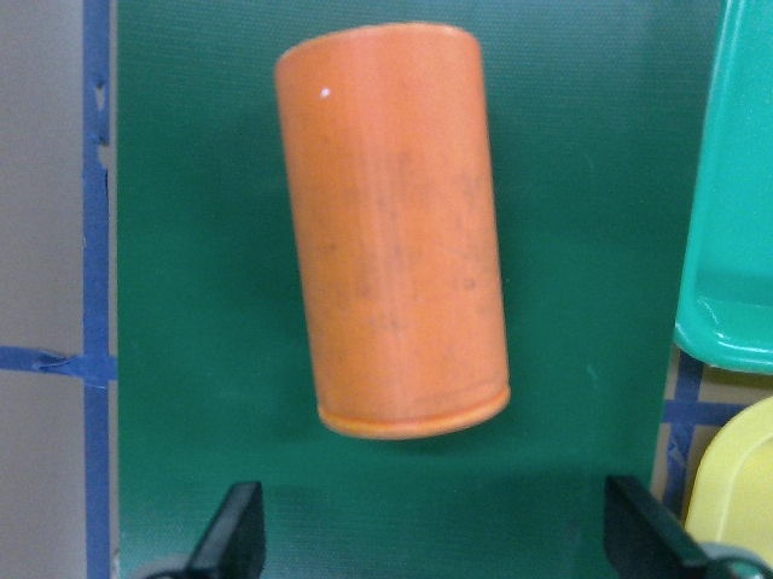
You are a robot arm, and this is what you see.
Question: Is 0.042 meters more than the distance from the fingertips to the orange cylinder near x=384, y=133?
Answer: No

